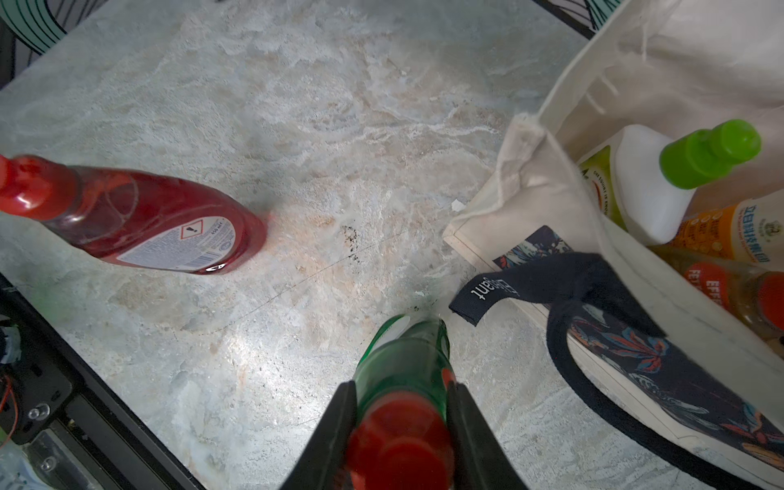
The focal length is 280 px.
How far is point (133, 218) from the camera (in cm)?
17.7
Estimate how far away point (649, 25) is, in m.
0.159
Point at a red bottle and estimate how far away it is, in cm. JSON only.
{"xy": [149, 225], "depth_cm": 18.7}
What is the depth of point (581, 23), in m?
0.423
